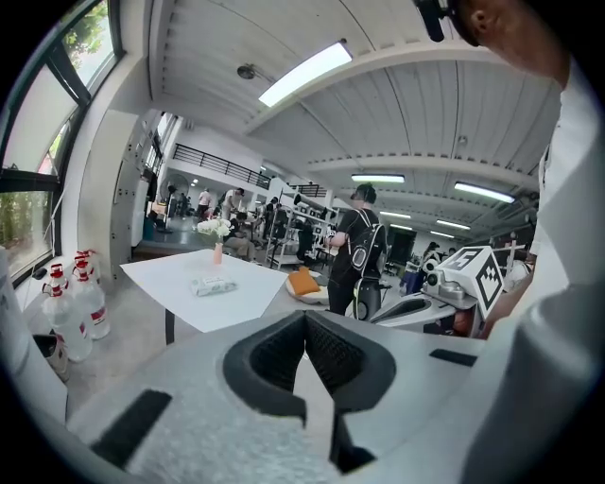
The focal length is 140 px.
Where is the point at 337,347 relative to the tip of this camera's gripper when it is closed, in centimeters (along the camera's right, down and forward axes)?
(1.2, 0.7, -4.2)

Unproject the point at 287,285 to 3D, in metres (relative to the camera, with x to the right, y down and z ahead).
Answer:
(-0.239, 0.784, 2.356)

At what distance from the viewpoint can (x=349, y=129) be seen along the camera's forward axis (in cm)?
201.3

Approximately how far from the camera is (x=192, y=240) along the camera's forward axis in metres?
2.885

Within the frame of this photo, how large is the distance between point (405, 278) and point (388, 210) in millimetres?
2674

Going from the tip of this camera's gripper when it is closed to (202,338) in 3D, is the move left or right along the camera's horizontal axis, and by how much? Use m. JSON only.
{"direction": "left", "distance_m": 0.061}

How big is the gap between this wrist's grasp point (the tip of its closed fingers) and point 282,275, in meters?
0.913

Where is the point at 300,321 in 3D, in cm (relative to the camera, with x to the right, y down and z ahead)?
(-0.1, 6.1, 9.7)

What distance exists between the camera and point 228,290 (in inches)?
23.47

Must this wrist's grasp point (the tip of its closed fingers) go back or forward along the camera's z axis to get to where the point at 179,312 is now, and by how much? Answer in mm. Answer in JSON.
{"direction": "forward", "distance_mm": 245}

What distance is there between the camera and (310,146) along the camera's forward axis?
2920mm

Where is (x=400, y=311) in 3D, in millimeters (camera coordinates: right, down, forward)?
(148, 108, 177)

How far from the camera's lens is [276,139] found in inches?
111.21

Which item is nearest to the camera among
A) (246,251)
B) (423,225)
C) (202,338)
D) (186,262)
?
(202,338)

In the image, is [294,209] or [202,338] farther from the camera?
[294,209]

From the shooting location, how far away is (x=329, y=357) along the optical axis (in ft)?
0.239

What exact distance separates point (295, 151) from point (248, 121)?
53.79 inches

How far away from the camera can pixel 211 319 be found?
38.8 centimetres

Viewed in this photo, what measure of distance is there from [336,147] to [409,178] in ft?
6.411

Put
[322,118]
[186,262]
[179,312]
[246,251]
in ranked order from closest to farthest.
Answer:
1. [179,312]
2. [186,262]
3. [322,118]
4. [246,251]

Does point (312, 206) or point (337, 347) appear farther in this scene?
point (312, 206)

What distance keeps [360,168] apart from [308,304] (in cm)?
306.2

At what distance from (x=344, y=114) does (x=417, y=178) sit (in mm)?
2363

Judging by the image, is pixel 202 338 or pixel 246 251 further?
pixel 246 251

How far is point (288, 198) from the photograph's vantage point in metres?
3.765

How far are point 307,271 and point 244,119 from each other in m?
3.314

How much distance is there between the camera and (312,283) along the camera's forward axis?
2.241 metres
